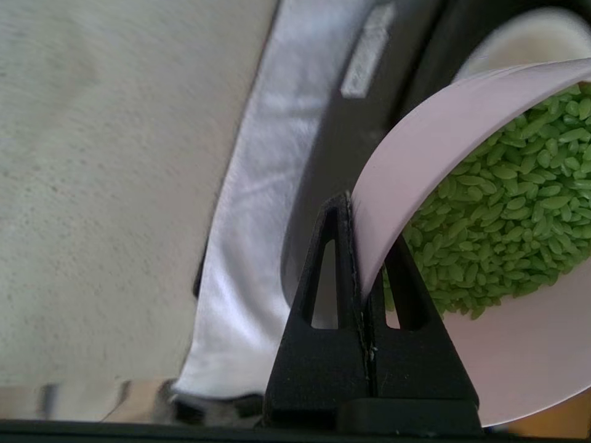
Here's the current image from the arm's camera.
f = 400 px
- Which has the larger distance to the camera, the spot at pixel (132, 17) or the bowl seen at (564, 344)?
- the spot at pixel (132, 17)
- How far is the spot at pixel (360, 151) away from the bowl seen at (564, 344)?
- 187 millimetres
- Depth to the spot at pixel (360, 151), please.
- 293 millimetres
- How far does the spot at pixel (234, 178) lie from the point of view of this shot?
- 385 millimetres
